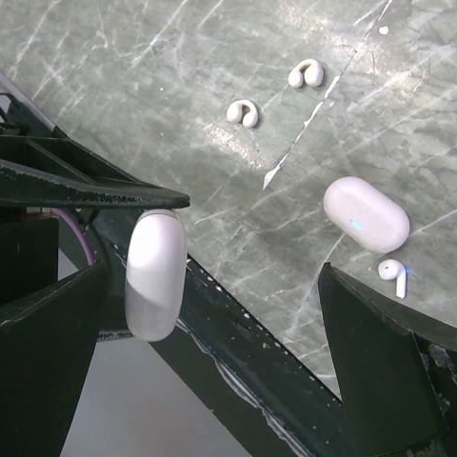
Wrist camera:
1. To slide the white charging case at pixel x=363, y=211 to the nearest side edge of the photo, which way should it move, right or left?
right
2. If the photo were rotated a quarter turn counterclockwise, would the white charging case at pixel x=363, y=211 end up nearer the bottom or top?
top
